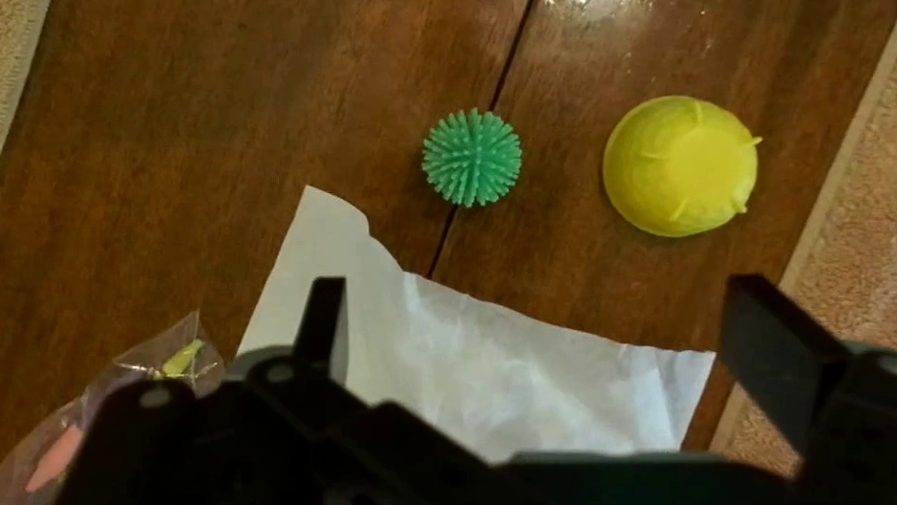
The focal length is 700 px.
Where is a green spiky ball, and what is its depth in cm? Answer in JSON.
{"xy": [472, 159], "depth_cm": 26.2}
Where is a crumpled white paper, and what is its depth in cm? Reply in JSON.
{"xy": [499, 365], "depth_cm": 26.9}
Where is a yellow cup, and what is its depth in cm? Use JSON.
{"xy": [681, 166], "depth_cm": 25.7}
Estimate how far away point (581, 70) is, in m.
0.29
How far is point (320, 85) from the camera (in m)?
0.29
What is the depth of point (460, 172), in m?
0.27
